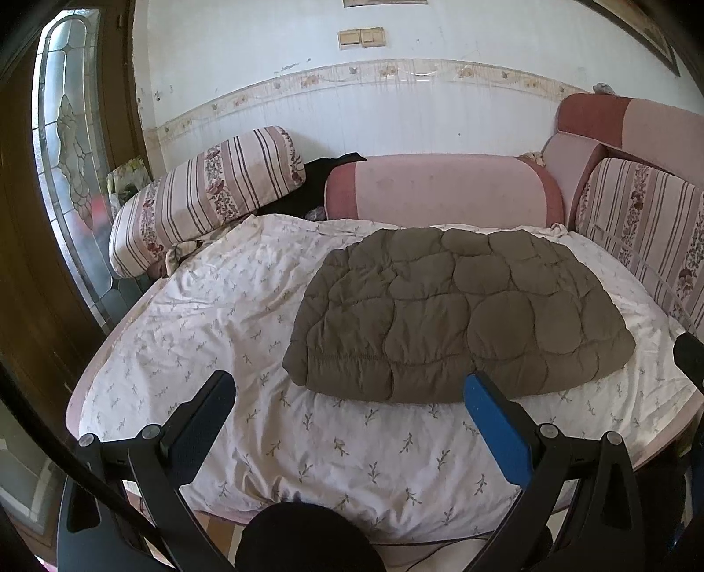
Could you estimate how far the point at (483,173) is from the camera? Use a full sentence.
In camera coordinates, the point at (483,173) has a depth of 0.722 metres.

Could you estimate how far the point at (461,221) is from the camera? Use a full sentence.
In camera coordinates, the point at (461,221) has a depth of 0.741 metres.

Could you estimate how far the point at (544,218) is from the camera? Use a full sentence.
In camera coordinates, the point at (544,218) has a depth of 0.700 metres.

Could you estimate how far the point at (306,512) is from the camera? Use a full sentence.
In camera coordinates, the point at (306,512) has a depth of 0.208 metres.

Could you estimate how far the point at (373,175) is from the camera? Use a full sentence.
In camera coordinates, the point at (373,175) has a depth of 0.772 metres.

Could you estimate how far the point at (397,212) is from the camera? Use a full sentence.
In camera coordinates, the point at (397,212) has a depth of 0.757 metres.

If I'm looking through this camera, how far away is the point at (465,344)? Use a full sentence.
In this image, the depth of the point at (465,344) is roughly 0.291 metres.

Now find how far the point at (465,344) is from the point at (397,212). Use a full sentence.
The point at (397,212) and the point at (465,344) sit about 0.553 metres from each other.

